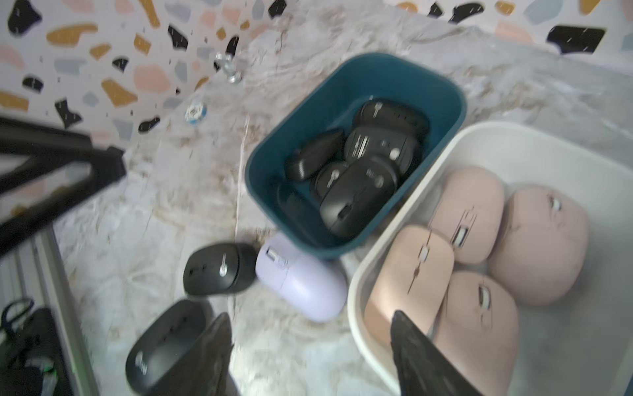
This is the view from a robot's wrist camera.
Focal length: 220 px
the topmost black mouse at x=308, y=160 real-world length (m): 0.09
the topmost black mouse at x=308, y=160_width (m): 0.03
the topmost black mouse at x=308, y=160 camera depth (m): 0.27
